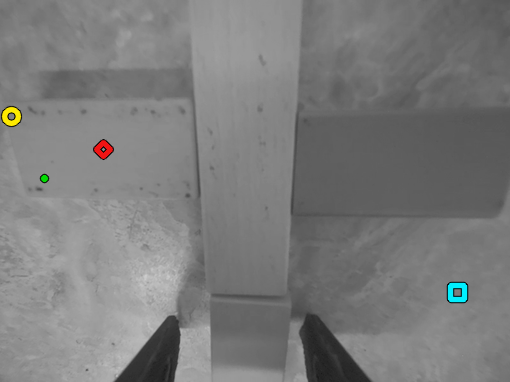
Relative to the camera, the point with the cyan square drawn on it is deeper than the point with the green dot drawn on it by 25 millimeters.
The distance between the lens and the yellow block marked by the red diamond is 65 millimeters.
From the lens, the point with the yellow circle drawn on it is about 63 millimeters away.
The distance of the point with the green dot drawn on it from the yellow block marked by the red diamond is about 24 millimeters.
